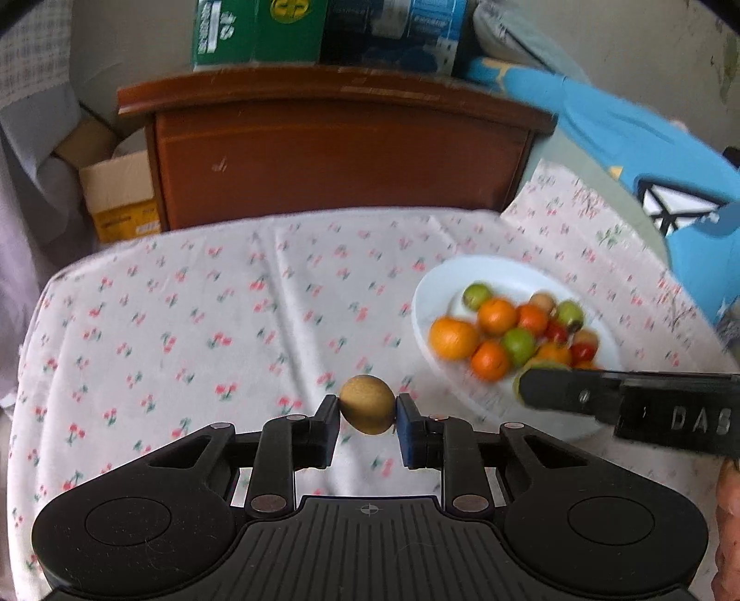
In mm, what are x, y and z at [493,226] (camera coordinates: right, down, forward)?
(158, -120, 416)

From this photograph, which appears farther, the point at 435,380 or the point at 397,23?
the point at 397,23

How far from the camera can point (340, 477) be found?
182mm

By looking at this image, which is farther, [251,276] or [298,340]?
[251,276]

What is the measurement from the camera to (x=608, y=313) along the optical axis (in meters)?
0.326

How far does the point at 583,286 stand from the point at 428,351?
24.8cm

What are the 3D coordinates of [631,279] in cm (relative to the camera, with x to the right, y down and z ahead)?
(28.4, -4.3, 29.8)

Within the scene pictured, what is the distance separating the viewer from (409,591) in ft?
0.128

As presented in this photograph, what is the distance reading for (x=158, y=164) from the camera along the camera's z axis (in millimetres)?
267

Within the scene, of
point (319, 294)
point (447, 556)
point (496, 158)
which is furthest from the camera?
point (496, 158)

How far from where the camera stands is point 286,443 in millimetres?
87

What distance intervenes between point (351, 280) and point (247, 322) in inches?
3.88

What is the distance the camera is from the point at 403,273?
321 millimetres

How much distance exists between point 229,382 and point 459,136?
1.134ft

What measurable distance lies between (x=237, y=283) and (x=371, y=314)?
11.8 centimetres

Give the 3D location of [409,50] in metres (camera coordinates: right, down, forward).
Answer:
(0.060, -0.430, 0.425)

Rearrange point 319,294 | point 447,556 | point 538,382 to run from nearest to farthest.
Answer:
1. point 447,556
2. point 538,382
3. point 319,294

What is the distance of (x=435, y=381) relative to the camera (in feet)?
0.786

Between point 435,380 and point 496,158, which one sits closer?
point 435,380

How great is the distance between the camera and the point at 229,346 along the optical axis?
0.770ft

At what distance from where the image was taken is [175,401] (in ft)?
0.643

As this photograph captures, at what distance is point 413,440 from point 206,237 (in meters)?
0.301

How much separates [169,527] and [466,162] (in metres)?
0.433
